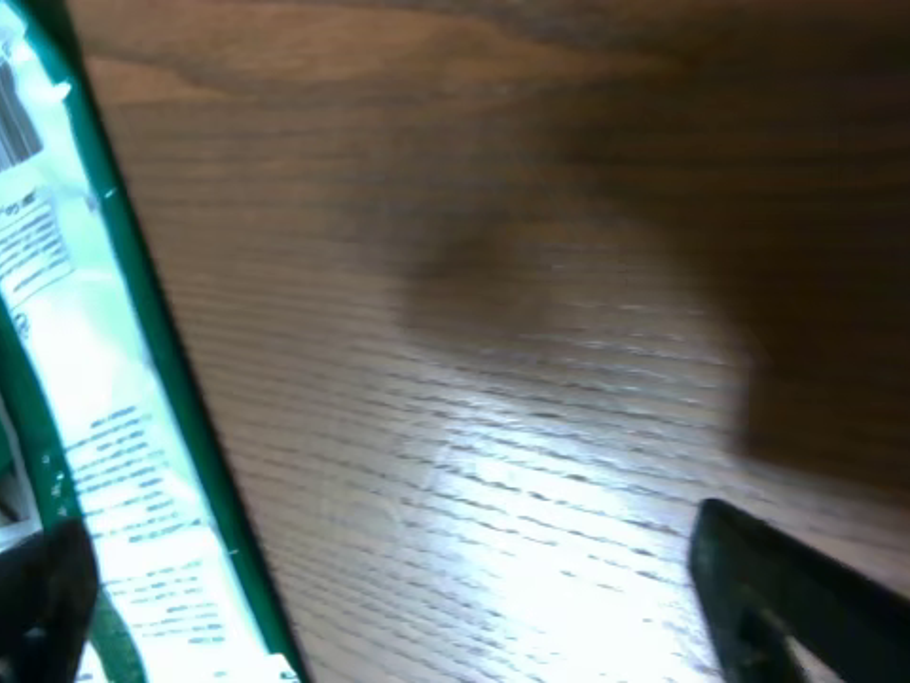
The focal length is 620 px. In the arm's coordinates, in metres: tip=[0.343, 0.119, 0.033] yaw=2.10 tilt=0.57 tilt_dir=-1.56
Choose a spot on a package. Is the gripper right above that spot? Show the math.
Package: at (40, 351)
Spot straight below the gripper: (479, 472)
Error right in the image ~ -0.135 m
Error up in the image ~ 0.015 m
Image right, in the arm's axes = (cos(yaw), sin(yaw)) = (cos(2.10), sin(2.10)) = (-0.505, 0.863)
Image up, in the arm's axes = (-sin(yaw), cos(yaw)) = (-0.863, -0.505)
Move = error right * image right + error up * image up = -0.135 * (-0.505, 0.863) + 0.015 * (-0.863, -0.505) = (0.055, -0.124) m
Target = tip + move = (0.343, 0.119) + (0.055, -0.124) = (0.398, -0.005) m
Distance to move = sqrt(0.055**2 + (-0.124)**2) = 0.136 m
Lined up (within 0.02 m)? 0.136 >= 0.02, so no
